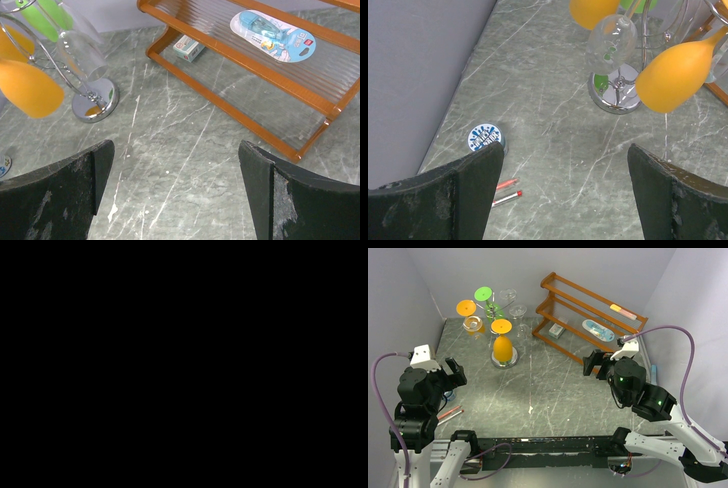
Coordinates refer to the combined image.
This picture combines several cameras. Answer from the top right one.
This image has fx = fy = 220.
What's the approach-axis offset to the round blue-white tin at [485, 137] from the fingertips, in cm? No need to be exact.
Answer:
14 centimeters
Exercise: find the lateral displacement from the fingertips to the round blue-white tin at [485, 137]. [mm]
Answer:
left by 157 millimeters
